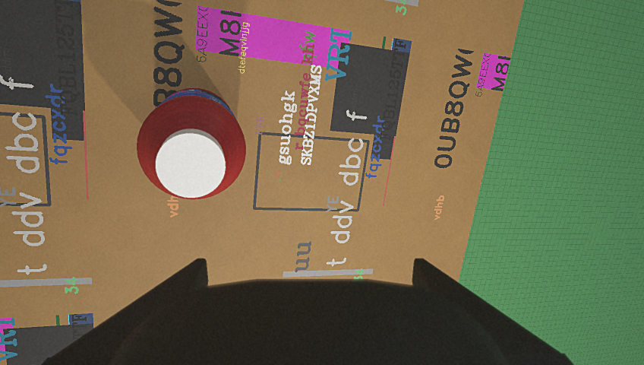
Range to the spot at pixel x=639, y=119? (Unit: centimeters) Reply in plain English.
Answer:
Measured from the camera, the spot at pixel x=639, y=119 is 122.3 cm away.
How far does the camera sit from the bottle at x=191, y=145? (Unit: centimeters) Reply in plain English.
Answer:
In camera coordinates, the bottle at x=191, y=145 has a depth of 17.4 cm.
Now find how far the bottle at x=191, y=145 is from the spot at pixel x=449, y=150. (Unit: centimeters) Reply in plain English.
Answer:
The actual distance between the spot at pixel x=449, y=150 and the bottle at x=191, y=145 is close to 24.4 cm.
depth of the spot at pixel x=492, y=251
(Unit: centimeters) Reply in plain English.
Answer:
Along the camera's viewing axis, the spot at pixel x=492, y=251 is 120.8 cm out.
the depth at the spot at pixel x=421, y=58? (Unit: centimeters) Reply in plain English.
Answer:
Looking through the camera, the spot at pixel x=421, y=58 is about 31.4 cm away.
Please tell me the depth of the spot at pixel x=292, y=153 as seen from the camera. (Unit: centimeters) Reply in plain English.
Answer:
As far as I can tell, the spot at pixel x=292, y=153 is 30.7 cm from the camera.
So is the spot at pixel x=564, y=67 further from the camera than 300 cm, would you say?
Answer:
No
